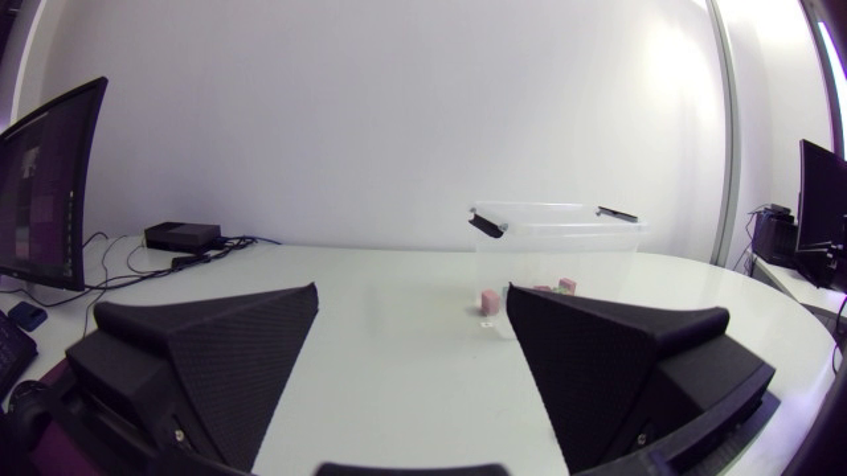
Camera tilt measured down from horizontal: 15°
